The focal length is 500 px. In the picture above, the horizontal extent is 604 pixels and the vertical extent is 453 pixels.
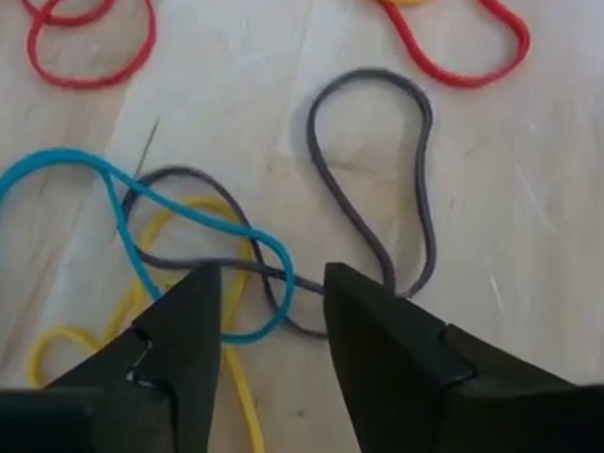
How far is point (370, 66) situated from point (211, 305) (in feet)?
0.322

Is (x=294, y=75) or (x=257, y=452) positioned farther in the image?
(x=294, y=75)

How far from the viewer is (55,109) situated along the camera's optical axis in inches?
5.27

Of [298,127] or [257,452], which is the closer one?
[257,452]

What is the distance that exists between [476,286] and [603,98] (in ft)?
0.238

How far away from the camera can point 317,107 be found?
0.470 ft

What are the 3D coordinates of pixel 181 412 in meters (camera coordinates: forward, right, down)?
(0.059, -0.014, 0.022)

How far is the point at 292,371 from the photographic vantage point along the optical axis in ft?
0.400

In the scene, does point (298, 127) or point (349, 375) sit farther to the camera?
point (298, 127)

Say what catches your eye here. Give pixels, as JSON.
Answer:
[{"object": "grey band", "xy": [370, 161]}]

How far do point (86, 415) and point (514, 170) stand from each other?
0.138m

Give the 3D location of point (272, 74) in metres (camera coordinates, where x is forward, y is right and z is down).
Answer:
(0.146, -0.009, -0.045)

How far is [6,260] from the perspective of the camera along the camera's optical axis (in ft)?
0.393

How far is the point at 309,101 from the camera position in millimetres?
145

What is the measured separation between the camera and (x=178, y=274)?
0.409ft

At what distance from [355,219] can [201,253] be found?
4.1cm

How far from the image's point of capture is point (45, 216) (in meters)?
0.124

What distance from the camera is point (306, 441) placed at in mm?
118
